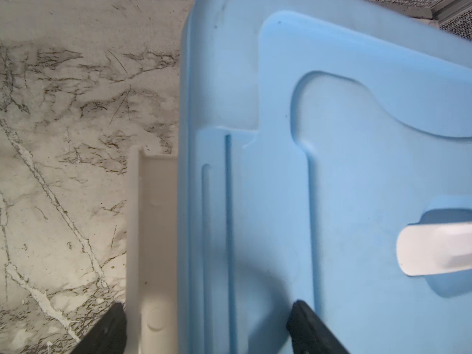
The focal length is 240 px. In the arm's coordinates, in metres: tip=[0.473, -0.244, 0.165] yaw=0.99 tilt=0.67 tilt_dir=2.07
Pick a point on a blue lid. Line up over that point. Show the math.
Blue lid: pixel (359, 125)
Going straight down, the gripper lands at: (204, 318)
Error right in the picture ≈ 0.073 m
Error up in the picture ≈ 0.077 m
Picture right, in the arm's axes = (cos(yaw), sin(yaw)) = (cos(0.99), sin(0.99)) = (0.549, 0.836)
Picture up, in the arm's axes = (-sin(yaw), cos(yaw)) = (-0.836, 0.549)
Move = error right · picture right + error up · picture up = 0.073 · (0.549, 0.836) + 0.077 · (-0.836, 0.549) = (-0.024, 0.103) m
Goal = tip + move = (0.473, -0.244) + (-0.024, 0.103) = (0.449, -0.141) m
Length of the move = √((-0.024)² + 0.103²) = 0.106 m
Lined up before the move (within 0.02 m)? 0.106 ≥ 0.02, so no
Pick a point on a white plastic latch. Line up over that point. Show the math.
White plastic latch: pixel (440, 247)
Going straight down, the gripper lands at: (204, 318)
Error right in the picture ≈ 0.122 m
Error up in the picture ≈ 0.022 m
Picture right, in the arm's axes = (cos(yaw), sin(yaw)) = (cos(0.99), sin(0.99)) = (0.549, 0.836)
Picture up, in the arm's axes = (-sin(yaw), cos(yaw)) = (-0.836, 0.549)
Move = error right · picture right + error up · picture up = 0.122 · (0.549, 0.836) + 0.022 · (-0.836, 0.549) = (0.049, 0.114) m
Goal = tip + move = (0.473, -0.244) + (0.049, 0.114) = (0.522, -0.130) m
Length of the move = √(0.049² + 0.114²) = 0.124 m
Lined up before the move (within 0.02 m)? 0.124 ≥ 0.02, so no
